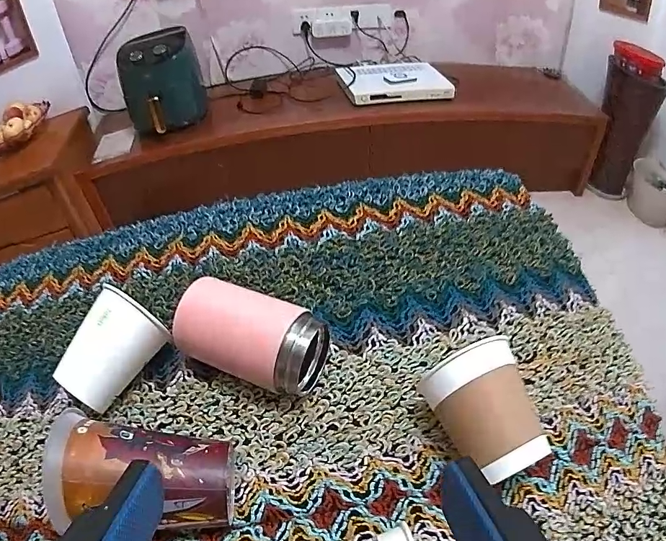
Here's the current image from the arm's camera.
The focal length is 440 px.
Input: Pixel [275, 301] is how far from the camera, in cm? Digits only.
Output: 31.1
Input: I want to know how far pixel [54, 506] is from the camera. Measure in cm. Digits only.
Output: 19.8
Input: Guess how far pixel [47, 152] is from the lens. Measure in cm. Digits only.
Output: 104.0
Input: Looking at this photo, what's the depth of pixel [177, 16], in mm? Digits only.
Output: 1220
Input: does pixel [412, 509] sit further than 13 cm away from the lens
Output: Yes.
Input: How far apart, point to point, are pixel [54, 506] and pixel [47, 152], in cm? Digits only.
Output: 116.1
